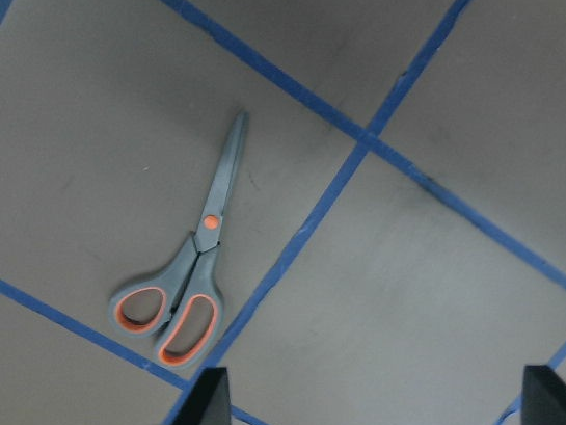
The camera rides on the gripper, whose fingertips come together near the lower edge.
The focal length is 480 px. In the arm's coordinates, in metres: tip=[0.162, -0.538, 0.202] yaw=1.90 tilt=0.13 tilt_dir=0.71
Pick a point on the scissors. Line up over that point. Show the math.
Scissors: at (185, 290)
Going straight down, the gripper lands at: (338, 255)
Offset right in the picture ≈ -0.109 m
Offset up in the picture ≈ -0.020 m
Picture right, in the arm's axes = (cos(yaw), sin(yaw)) = (cos(1.90), sin(1.90)) = (-0.323, 0.946)
Picture up, in the arm's axes = (-sin(yaw), cos(yaw)) = (-0.946, -0.323)
Move = offset right × picture right + offset up × picture up = -0.109 × (-0.323, 0.946) + (-0.020) × (-0.946, -0.323) = (0.054, -0.097) m
Target = tip + move = (0.162, -0.538) + (0.054, -0.097) = (0.216, -0.635) m
Distance to move = √(0.054² + (-0.097)²) = 0.111 m
Lined up before moving (within 0.02 m)? 0.111 ≥ 0.02, so no
